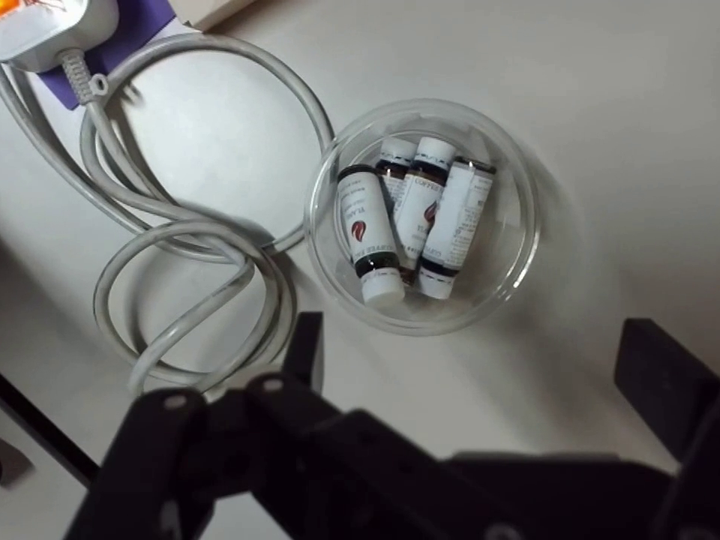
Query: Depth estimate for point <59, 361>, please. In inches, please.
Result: about 14.7 inches
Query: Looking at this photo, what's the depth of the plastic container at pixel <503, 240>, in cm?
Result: about 34.5 centimeters
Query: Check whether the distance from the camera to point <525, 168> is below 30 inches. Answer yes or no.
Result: yes
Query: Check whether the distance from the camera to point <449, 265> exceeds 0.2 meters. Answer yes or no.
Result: yes
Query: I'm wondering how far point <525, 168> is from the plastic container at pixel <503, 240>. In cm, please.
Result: about 4.6 centimeters
